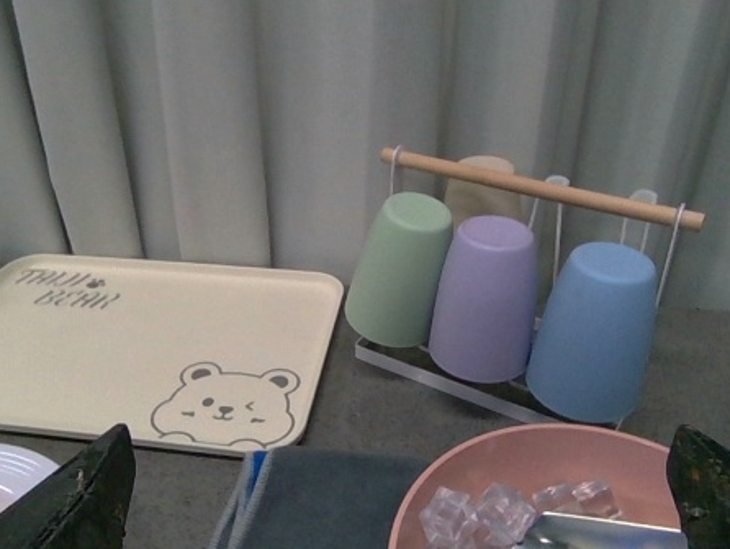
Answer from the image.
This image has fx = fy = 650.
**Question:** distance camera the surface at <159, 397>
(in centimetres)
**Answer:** 54.1

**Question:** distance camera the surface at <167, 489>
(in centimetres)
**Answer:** 45.7

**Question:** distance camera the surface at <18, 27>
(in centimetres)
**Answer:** 58.2

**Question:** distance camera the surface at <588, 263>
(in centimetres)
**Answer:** 42.4

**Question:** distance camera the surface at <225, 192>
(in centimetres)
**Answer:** 66.6

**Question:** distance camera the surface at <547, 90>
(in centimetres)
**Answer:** 60.2

